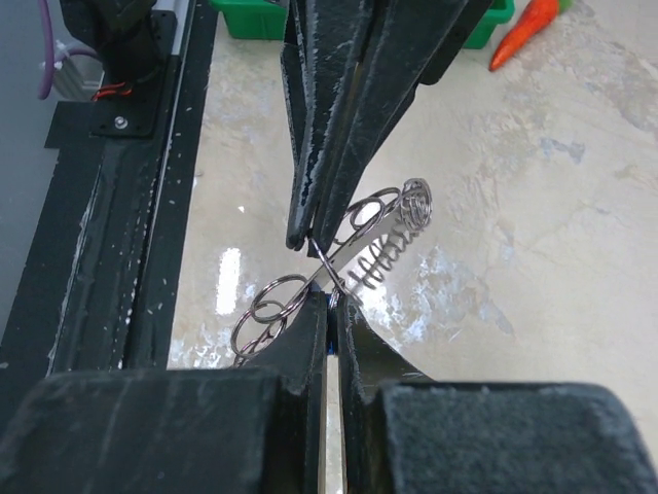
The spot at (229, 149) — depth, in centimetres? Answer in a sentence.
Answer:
The depth of the spot at (229, 149) is 46.8 cm.
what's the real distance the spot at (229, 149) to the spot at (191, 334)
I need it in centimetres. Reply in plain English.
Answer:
Straight-line distance, the spot at (229, 149) to the spot at (191, 334): 21.4 cm.
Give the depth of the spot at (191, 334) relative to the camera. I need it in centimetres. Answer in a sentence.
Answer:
From the lens, the spot at (191, 334) is about 38.9 cm away.
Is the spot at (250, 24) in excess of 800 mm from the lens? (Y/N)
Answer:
N
